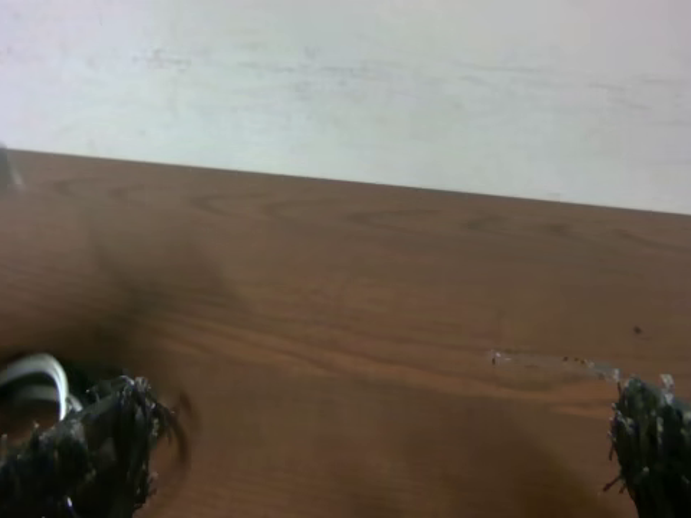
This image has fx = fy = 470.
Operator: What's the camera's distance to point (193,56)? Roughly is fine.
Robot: The depth is 0.59 meters.
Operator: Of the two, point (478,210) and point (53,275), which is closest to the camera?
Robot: Point (53,275).
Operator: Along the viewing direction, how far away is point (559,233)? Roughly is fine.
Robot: Depth: 0.49 meters.
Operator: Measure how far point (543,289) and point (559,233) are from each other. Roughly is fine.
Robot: About 0.11 meters.
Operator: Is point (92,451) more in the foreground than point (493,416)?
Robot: Yes.
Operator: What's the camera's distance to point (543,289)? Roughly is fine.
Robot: It's about 0.41 meters away.
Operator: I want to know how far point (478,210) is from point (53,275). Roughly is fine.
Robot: Roughly 0.44 meters in a straight line.
